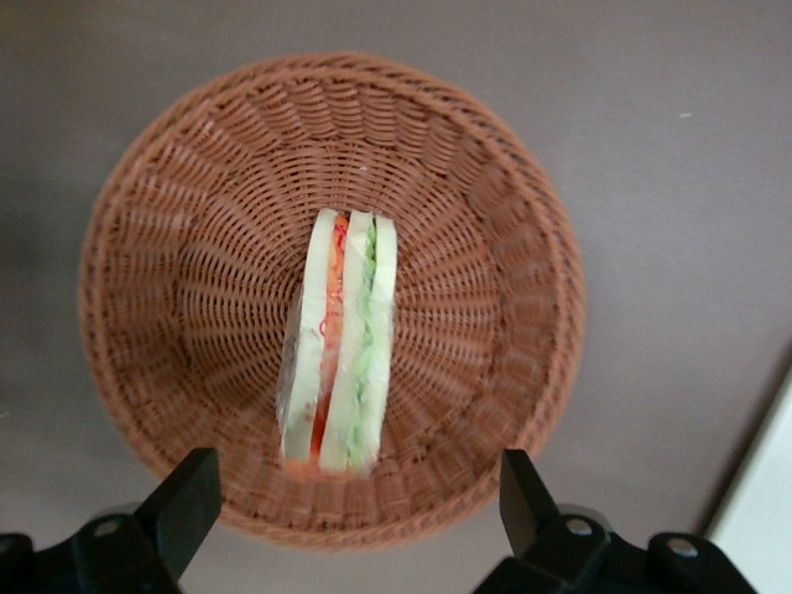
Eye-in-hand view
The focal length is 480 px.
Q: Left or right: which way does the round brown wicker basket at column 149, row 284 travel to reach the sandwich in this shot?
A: Right
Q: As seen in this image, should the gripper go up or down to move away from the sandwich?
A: Down
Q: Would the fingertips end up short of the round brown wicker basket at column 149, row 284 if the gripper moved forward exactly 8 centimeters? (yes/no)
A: Yes
